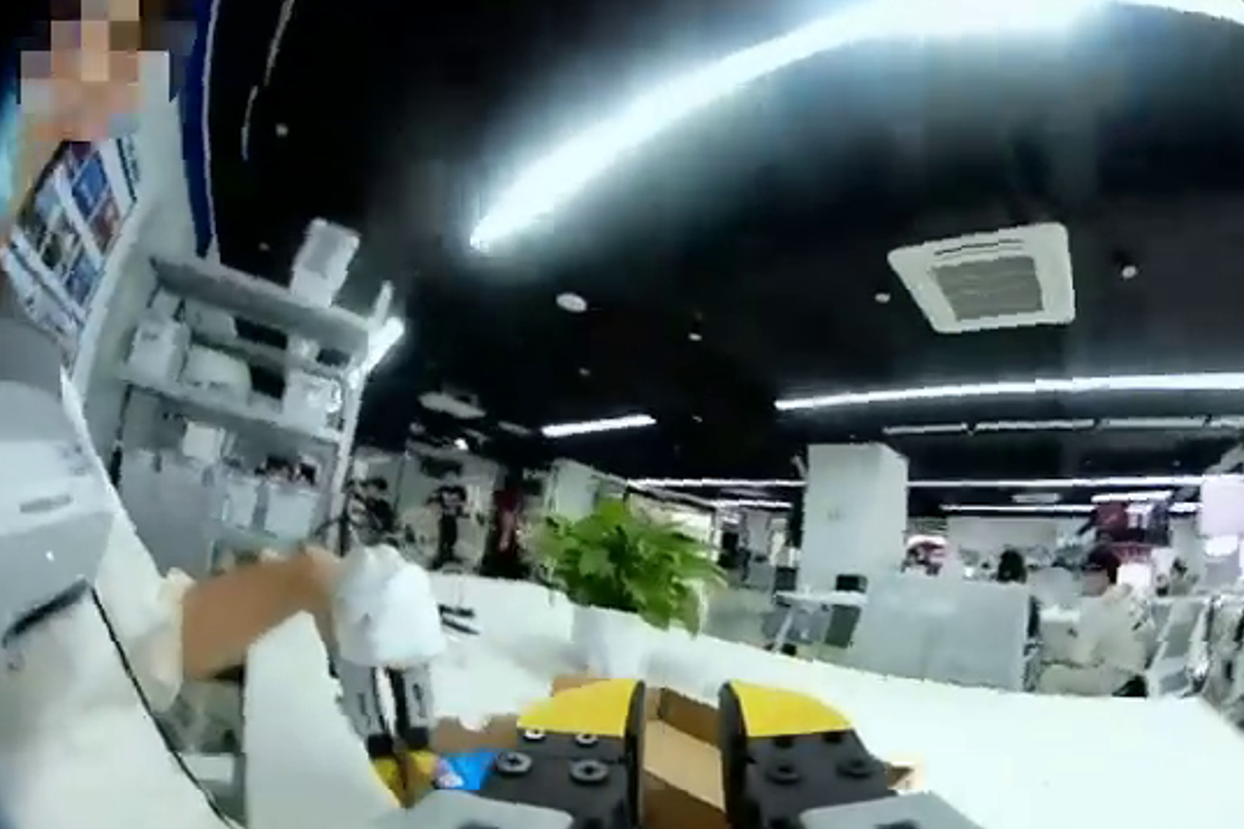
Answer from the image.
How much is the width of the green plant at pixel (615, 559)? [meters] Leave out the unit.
0.19
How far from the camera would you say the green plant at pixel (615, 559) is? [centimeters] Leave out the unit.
86
